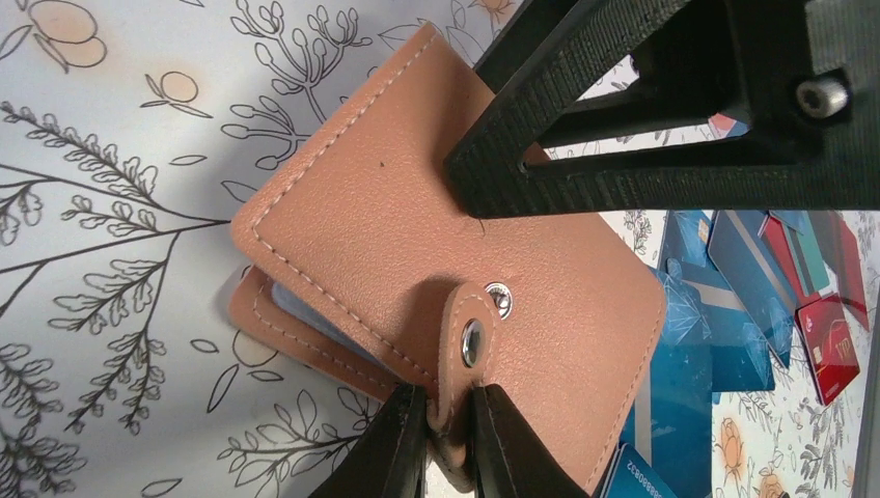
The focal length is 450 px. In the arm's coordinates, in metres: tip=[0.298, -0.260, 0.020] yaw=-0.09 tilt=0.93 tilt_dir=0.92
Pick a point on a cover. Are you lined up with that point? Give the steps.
Cover: pixel (393, 228)
Spot straight below the gripper: (450, 410)
Error right in the image ≈ -0.019 m
Error up in the image ≈ 0.034 m
Image right, in the arm's axes = (cos(yaw), sin(yaw)) = (cos(-0.09), sin(-0.09)) = (0.996, -0.090)
Image up, in the arm's axes = (-sin(yaw), cos(yaw)) = (0.090, 0.996)
Move = error right · image right + error up · image up = -0.019 · (0.996, -0.090) + 0.034 · (0.090, 0.996) = (-0.016, 0.036) m
Goal = tip + move = (0.298, -0.260) + (-0.016, 0.036) = (0.282, -0.224) m
Length of the move = √((-0.016)² + 0.036²) = 0.039 m
Lined up (within 0.02 m)? 0.039 ≥ 0.02, so no
